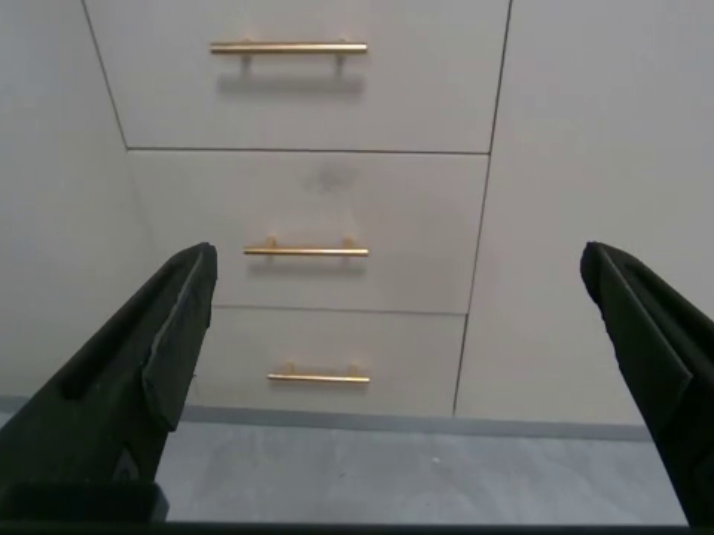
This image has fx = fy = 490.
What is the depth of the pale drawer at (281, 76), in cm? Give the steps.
True size ≈ 36.3 cm
Edges: (107, 76), (497, 76)
Apparent size = 497 - 107 = 390 px
Depth = focal length × true size / apparent size = 490 × 36.3 / 390 = 45.6 cm
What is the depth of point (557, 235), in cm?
53.7
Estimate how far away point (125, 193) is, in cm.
53.4
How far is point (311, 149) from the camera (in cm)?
48.9
